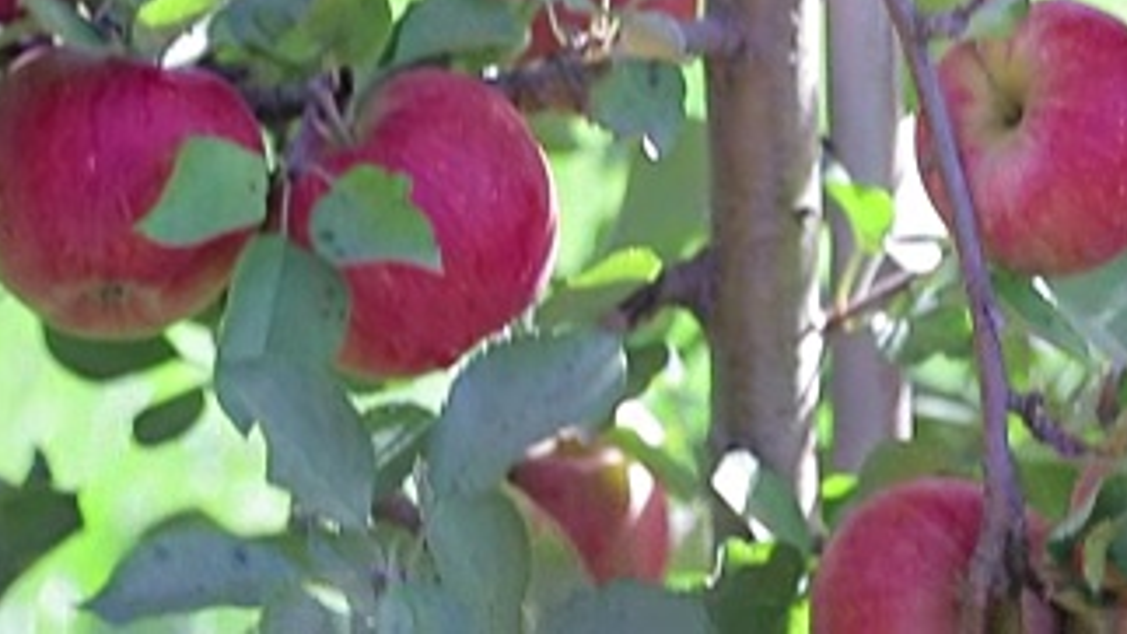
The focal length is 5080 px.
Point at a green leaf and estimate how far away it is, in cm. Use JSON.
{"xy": [295, 380], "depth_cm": 132.1}
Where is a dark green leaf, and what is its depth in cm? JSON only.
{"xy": [519, 404], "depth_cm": 137.1}
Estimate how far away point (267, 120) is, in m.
1.471
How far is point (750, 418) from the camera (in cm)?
157.1
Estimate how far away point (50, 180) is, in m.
1.409
